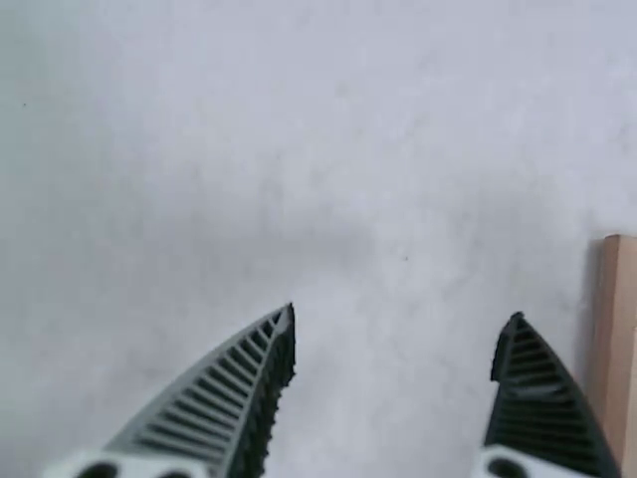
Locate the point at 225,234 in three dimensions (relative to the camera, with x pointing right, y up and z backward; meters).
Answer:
(-0.028, 0.000, -0.155)

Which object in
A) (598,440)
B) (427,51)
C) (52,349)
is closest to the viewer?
(598,440)

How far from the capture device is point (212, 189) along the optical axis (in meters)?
0.156

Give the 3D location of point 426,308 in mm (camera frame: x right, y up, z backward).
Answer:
(42, -27, -161)

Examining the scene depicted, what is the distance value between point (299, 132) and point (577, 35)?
11.8cm

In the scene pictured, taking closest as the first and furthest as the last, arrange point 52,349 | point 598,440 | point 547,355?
point 598,440 → point 547,355 → point 52,349

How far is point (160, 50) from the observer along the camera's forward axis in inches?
6.20

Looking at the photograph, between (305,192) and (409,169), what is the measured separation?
0.039m

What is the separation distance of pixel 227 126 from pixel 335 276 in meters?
0.064

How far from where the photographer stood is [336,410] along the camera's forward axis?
6.09 inches

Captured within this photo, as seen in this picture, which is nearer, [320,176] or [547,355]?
[547,355]

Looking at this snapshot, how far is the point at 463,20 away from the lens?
0.172 m

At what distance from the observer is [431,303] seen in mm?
161

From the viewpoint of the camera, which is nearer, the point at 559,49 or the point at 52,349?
the point at 52,349

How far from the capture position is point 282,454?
5.97 inches

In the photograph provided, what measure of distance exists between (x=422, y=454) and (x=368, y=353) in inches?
1.55

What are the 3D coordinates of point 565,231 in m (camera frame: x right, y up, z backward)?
(0.096, 0.001, -0.170)

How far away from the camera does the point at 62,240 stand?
0.490 feet

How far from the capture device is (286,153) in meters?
0.159

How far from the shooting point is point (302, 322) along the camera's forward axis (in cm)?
15.5

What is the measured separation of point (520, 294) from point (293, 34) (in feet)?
0.409

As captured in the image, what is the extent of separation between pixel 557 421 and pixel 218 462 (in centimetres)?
6.2

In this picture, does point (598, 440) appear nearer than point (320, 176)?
Yes
